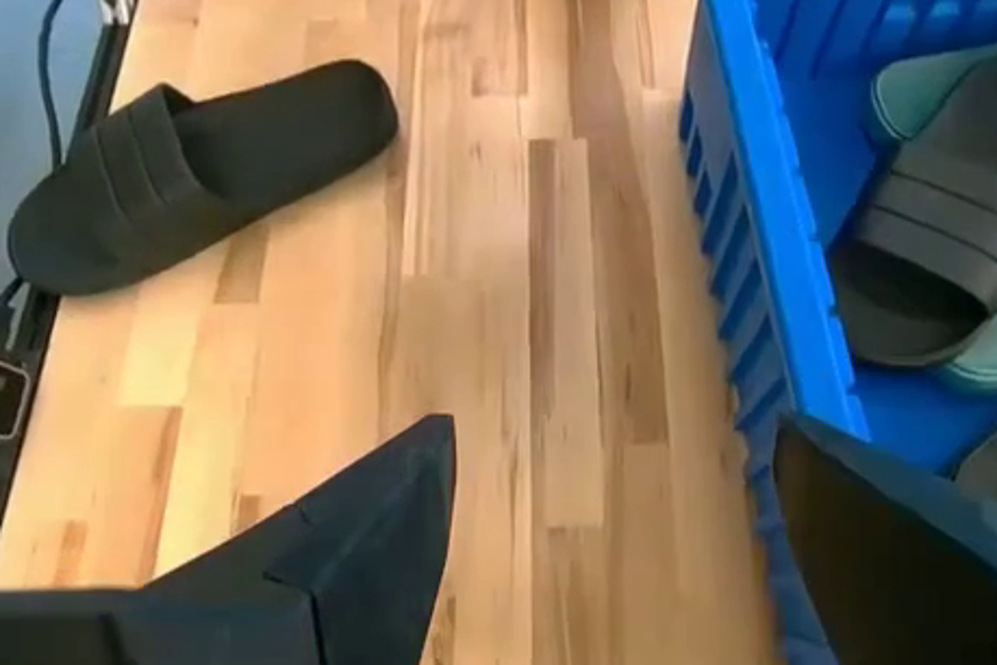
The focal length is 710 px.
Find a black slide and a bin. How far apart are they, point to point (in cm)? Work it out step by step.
Black slide: at (183, 168), depth ≈ 44.2 cm
Bin: at (826, 1), depth ≈ 47.4 cm
Difference across the image ≈ 43.5 cm
Depth difference = 47.4 − 44.2 = 3.2 cm
Distance = √(difference across the image² + depth difference²) = √(43.5² + 3.2²) = 43.6 cm
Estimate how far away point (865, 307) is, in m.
0.427
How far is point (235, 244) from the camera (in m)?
0.497
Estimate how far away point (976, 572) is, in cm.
6.5
